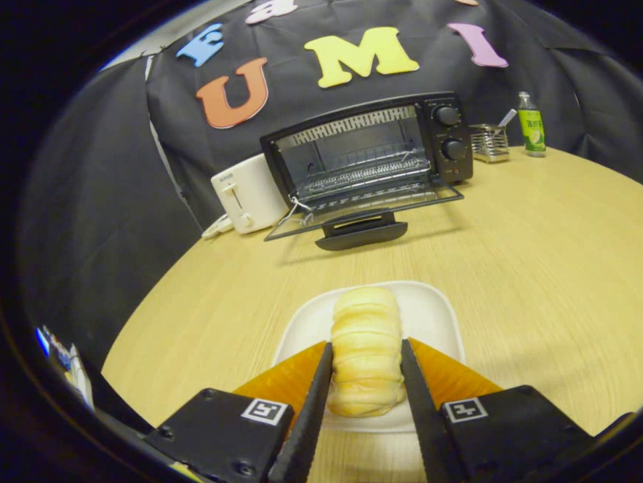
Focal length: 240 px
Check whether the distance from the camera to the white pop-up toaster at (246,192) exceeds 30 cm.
yes

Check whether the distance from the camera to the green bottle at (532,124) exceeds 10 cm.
yes

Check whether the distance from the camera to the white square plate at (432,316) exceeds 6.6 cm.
yes

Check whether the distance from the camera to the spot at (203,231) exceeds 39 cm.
yes

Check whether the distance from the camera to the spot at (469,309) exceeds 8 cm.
yes

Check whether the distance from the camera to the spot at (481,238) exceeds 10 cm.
yes

